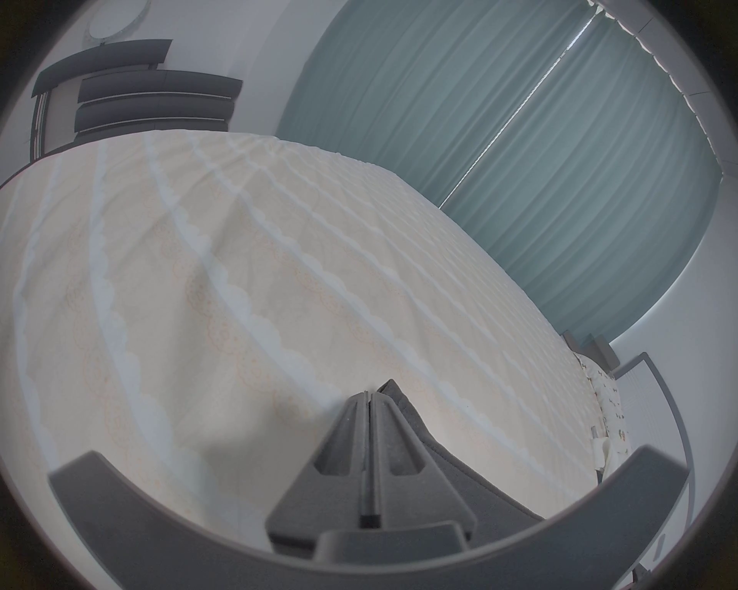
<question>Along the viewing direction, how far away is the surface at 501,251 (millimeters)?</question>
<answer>1136 millimeters</answer>
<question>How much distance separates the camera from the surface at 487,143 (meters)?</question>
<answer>0.890 meters</answer>
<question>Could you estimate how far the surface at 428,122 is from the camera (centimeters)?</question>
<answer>98.1 centimeters</answer>
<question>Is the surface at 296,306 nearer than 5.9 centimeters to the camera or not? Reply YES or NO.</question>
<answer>NO</answer>
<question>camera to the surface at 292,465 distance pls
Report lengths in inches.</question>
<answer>2.9 inches</answer>
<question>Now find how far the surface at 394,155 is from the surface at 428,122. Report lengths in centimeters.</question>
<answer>31.4 centimeters</answer>
